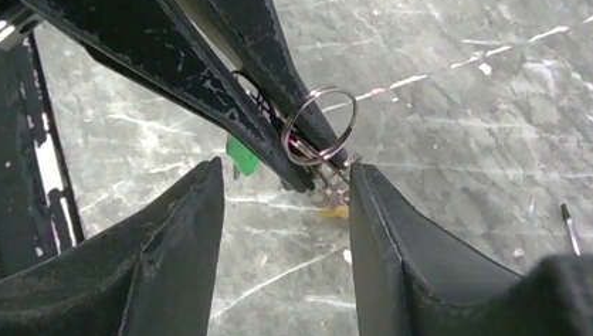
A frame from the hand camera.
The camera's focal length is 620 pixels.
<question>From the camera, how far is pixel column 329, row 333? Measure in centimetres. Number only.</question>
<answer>33.8</answer>
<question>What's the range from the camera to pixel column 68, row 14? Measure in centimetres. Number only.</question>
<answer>11.3</answer>
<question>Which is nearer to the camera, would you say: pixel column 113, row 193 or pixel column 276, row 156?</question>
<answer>pixel column 276, row 156</answer>
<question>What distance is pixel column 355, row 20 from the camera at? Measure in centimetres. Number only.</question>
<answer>38.0</answer>
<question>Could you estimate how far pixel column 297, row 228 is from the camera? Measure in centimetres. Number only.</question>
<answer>35.0</answer>
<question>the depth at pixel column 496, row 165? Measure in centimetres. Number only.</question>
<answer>35.9</answer>
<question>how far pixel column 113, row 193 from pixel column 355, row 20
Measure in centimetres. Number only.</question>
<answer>17.9</answer>
